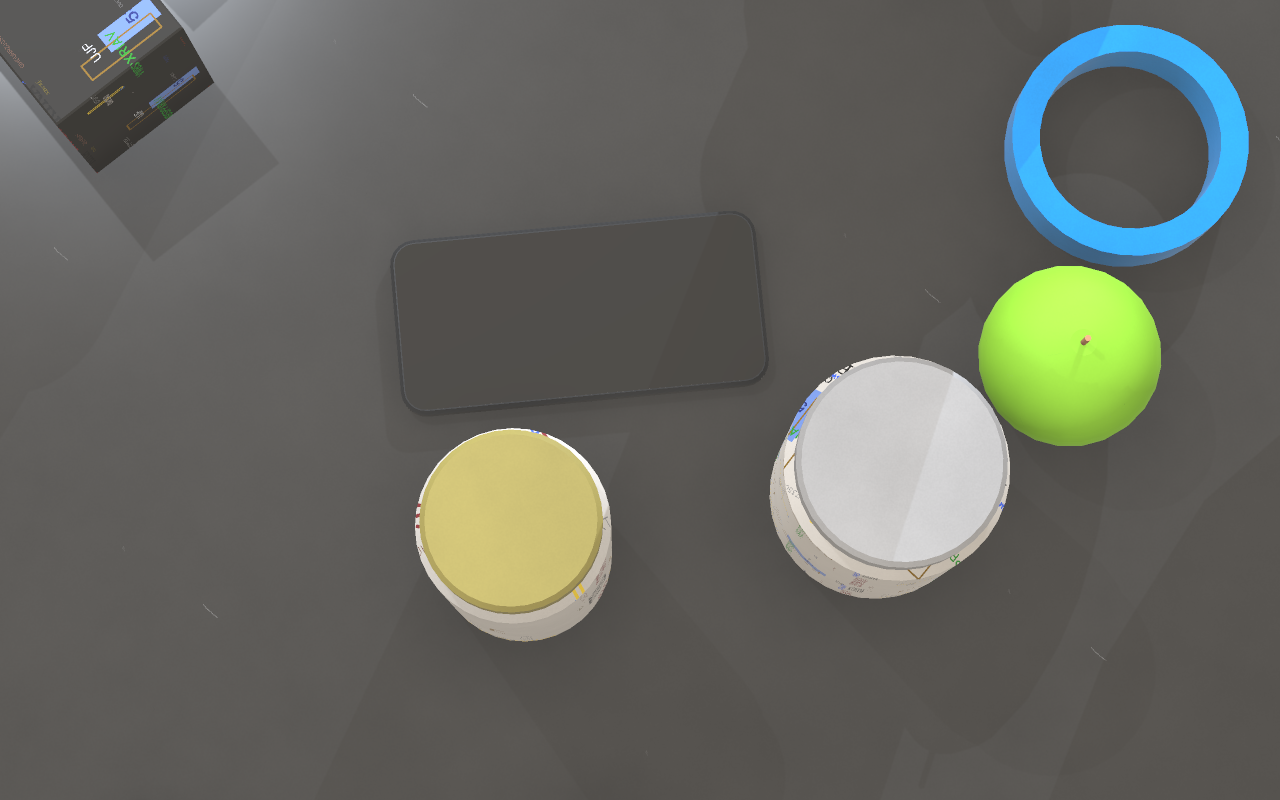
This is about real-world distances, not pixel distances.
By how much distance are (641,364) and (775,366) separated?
5.7 cm

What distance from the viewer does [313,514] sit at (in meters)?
1.120

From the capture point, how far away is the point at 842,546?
0.998 m

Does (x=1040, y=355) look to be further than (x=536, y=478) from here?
Yes

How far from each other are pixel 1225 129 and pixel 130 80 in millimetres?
451

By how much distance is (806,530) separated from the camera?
1.016 m

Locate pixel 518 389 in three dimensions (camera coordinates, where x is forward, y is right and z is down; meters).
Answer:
(1.119, -0.051, -0.004)

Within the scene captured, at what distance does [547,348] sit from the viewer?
112.2 centimetres

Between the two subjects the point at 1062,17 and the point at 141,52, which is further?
the point at 1062,17

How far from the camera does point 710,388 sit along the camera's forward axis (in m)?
1.122

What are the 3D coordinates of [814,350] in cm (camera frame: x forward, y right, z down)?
(113.1, 7.4, -2.1)

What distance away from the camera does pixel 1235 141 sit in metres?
1.121

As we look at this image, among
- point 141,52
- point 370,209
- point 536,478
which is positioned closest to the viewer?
point 536,478

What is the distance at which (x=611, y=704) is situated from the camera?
110.9 cm

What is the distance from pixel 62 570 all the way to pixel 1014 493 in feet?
1.307

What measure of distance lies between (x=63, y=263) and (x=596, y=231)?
226mm

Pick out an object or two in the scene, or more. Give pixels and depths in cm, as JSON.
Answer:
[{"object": "jar", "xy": [889, 477], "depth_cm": 100.0}]

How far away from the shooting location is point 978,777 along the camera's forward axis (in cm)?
110.6
